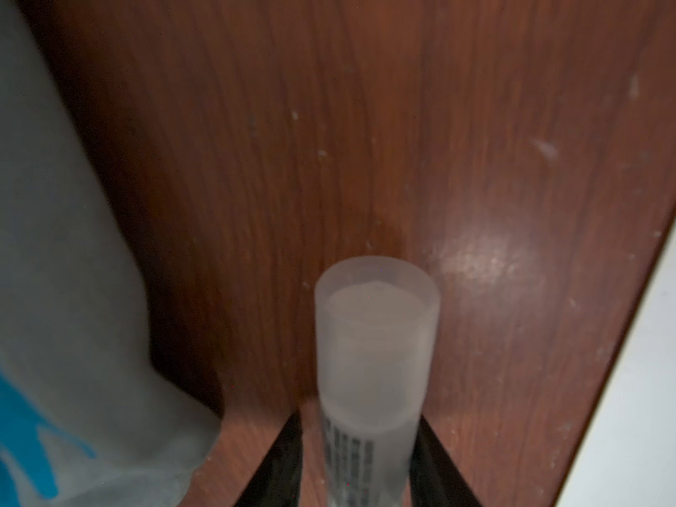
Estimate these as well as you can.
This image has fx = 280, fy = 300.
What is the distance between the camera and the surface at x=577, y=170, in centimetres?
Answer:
5.9
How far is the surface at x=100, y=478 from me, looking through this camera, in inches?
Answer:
3.2
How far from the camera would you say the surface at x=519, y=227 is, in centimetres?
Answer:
6.5
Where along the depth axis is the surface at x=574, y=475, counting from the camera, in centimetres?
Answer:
10.3
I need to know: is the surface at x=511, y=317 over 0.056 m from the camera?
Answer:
Yes.
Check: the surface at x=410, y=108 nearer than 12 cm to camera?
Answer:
Yes.
